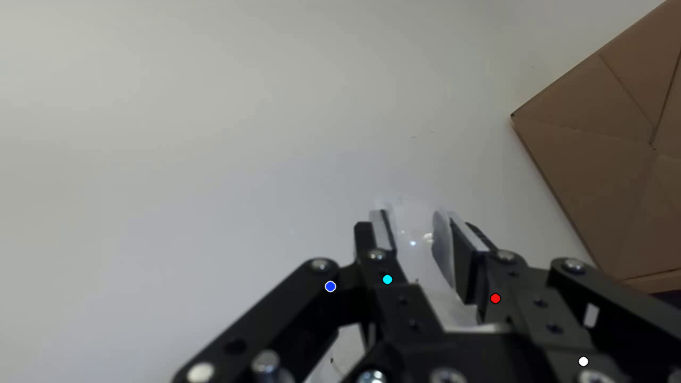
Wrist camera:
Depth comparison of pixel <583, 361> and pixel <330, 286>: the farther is pixel <330, 286>.
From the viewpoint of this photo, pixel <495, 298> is 10.3 cm away.
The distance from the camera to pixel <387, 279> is 10.9 cm.
